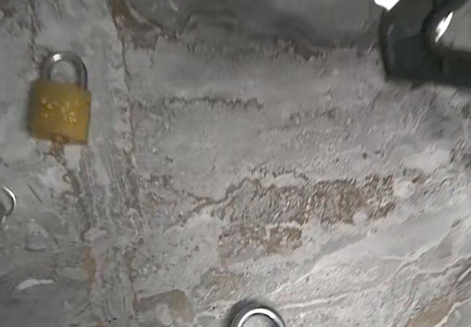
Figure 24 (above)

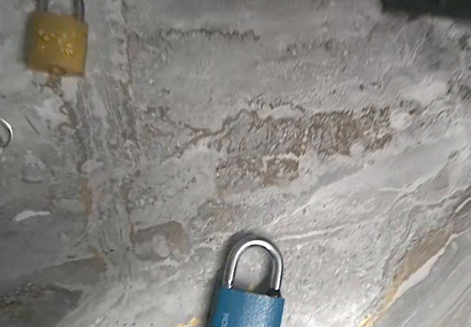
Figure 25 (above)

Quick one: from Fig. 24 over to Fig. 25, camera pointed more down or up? down
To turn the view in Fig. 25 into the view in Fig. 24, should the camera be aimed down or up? up
